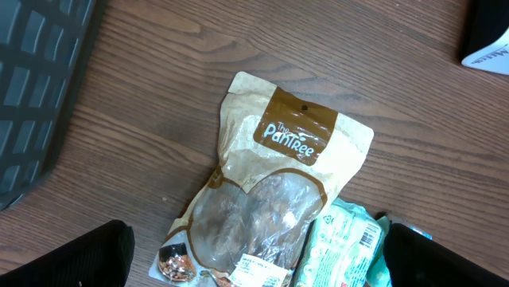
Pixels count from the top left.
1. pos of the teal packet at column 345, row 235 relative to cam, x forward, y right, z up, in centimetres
27.0, 9.5, -9.6
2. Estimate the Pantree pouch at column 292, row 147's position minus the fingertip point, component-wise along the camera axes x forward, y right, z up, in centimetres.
15.6, 3.7, 3.1
